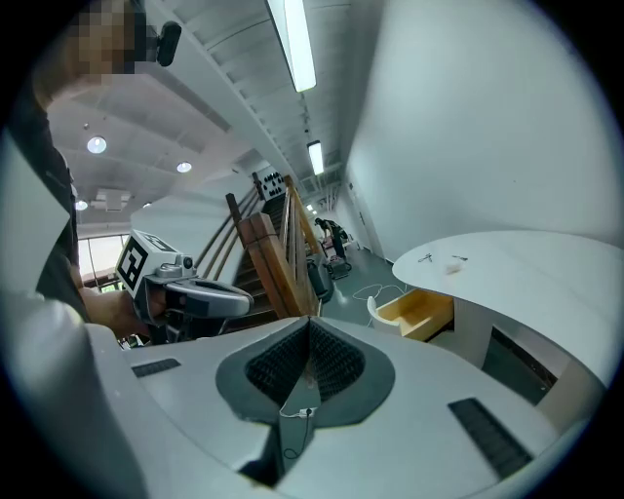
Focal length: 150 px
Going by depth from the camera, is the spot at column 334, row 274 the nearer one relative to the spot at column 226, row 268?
No.
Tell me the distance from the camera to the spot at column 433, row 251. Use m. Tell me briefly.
I'd say 0.63 m.
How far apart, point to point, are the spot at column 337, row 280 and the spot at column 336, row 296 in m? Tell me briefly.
Straight line: 0.67 m.
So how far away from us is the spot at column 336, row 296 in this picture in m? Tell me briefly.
That's 2.26 m.
